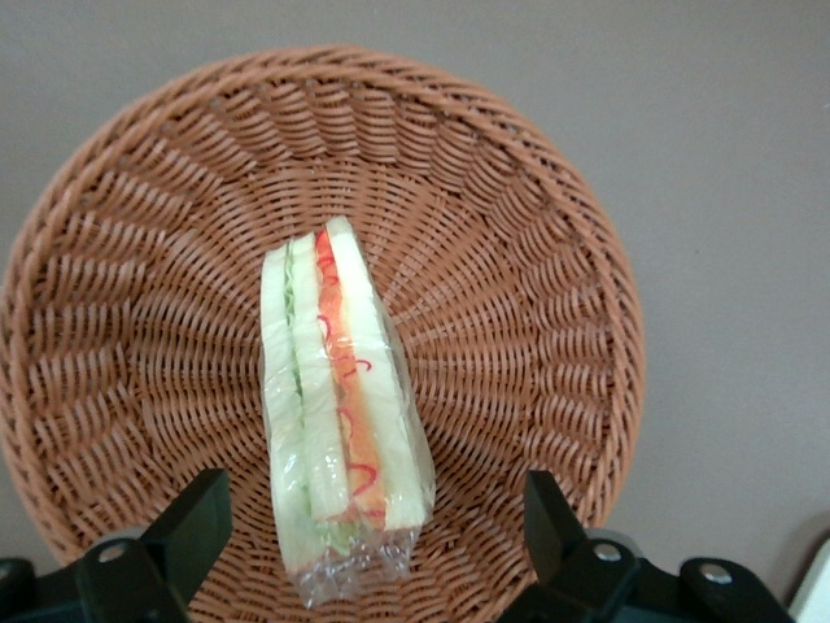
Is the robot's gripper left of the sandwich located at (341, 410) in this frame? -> No.
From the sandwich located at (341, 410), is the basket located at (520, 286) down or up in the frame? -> Up.
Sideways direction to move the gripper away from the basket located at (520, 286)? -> Left.
